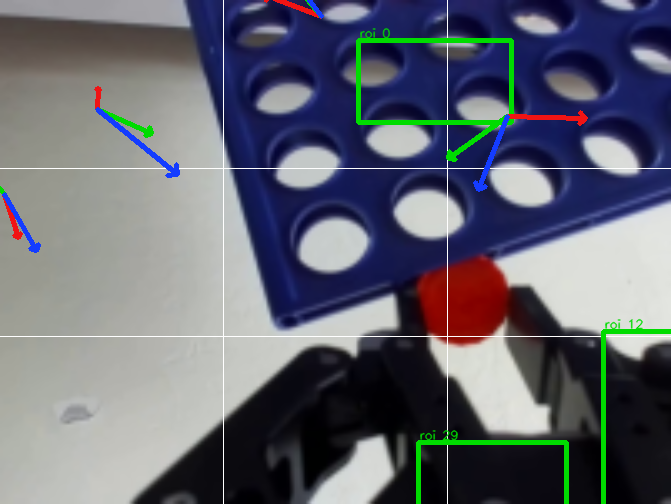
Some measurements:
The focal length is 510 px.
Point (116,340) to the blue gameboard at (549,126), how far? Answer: About 249 mm.
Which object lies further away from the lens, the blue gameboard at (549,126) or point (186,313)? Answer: Point (186,313).
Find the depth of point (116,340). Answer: About 297 mm.
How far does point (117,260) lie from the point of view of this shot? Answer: About 316 mm.
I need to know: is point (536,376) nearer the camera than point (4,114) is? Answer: Yes.
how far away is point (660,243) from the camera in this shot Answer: About 502 mm.
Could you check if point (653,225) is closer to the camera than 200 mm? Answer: No.
